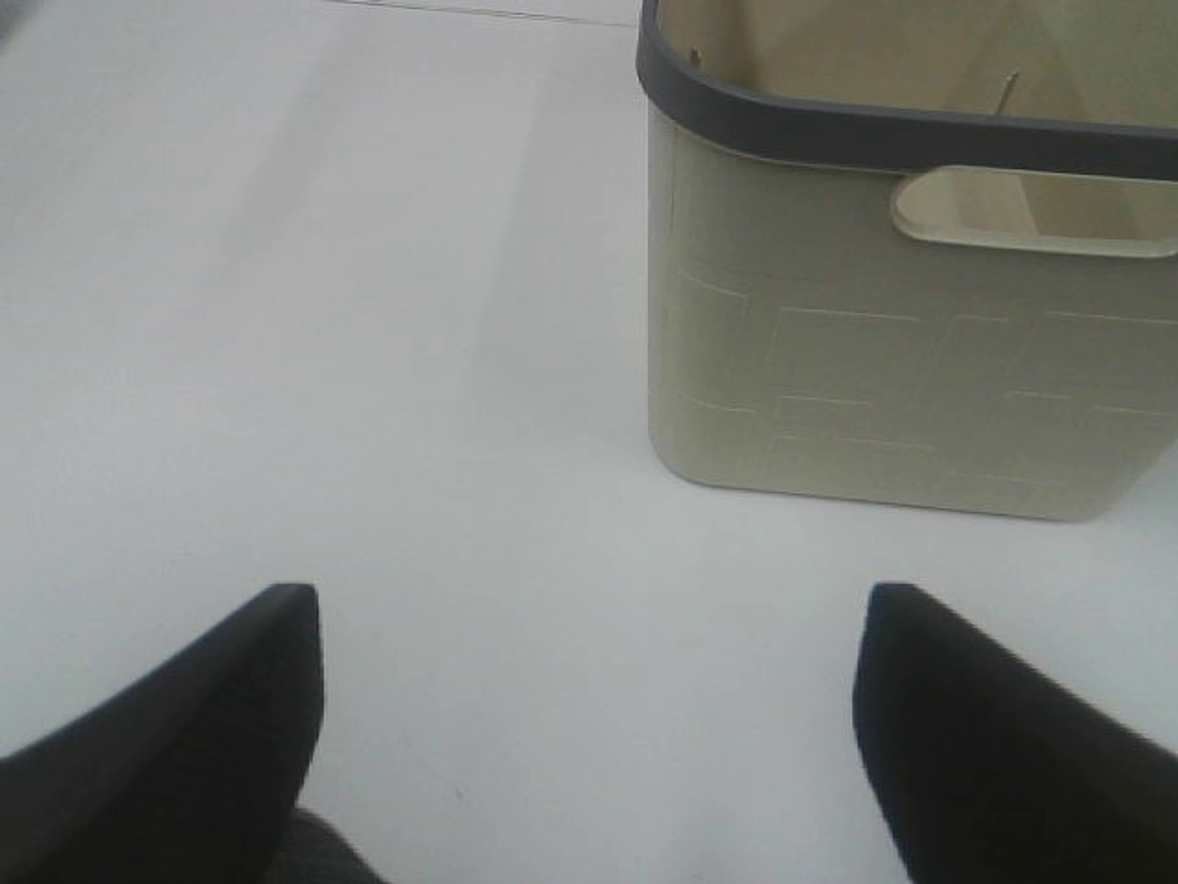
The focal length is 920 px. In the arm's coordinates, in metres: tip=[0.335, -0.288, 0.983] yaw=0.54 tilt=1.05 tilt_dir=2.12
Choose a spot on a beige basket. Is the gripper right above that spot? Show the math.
Beige basket: pixel (866, 387)
Spot straight below the gripper: below the picture
Offset right in the picture ≈ 0.104 m
Offset up in the picture ≈ 0.168 m
Picture right, in the arm's axes = (cos(yaw), sin(yaw)) = (cos(0.54), sin(0.54)) = (0.858, 0.514)
Picture up, in the arm's axes = (-sin(yaw), cos(yaw)) = (-0.514, 0.858)
Move = offset right × picture right + offset up × picture up = 0.104 × (0.858, 0.514) + 0.168 × (-0.514, 0.858) = (0.003, 0.198) m
Goal = tip + move = (0.335, -0.288) + (0.003, 0.198) = (0.338, -0.090) m
Distance to move = √(0.003² + 0.198²) = 0.198 m
Lined up (within 0.02 m)? 0.198 ≥ 0.02, so no
